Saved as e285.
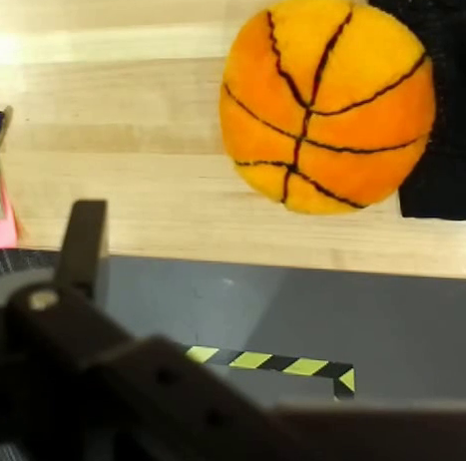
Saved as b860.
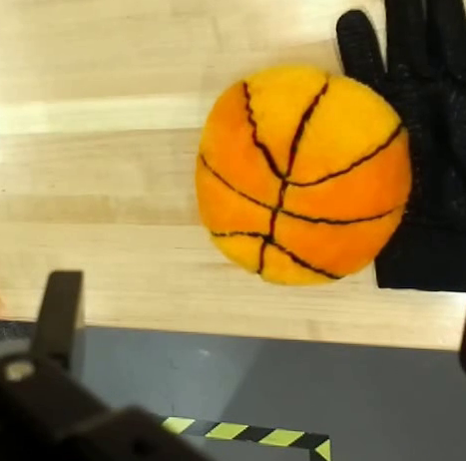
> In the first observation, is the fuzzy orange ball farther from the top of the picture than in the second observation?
No.
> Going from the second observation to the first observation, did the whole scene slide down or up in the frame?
Up.
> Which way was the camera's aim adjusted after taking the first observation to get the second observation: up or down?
Up.
